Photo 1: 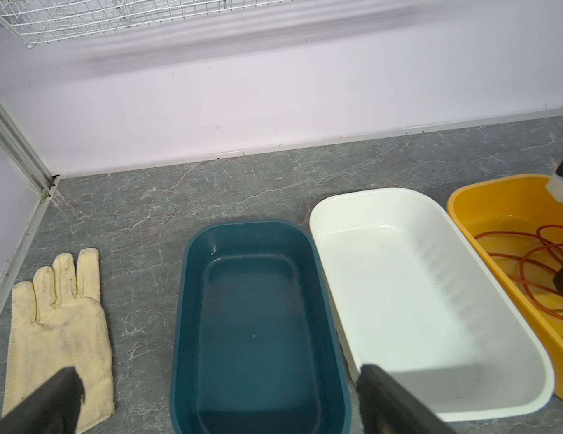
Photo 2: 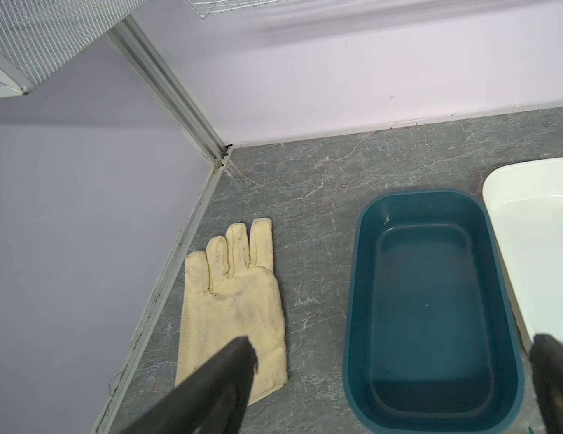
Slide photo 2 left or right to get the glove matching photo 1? Left.
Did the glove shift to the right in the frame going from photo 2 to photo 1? No.
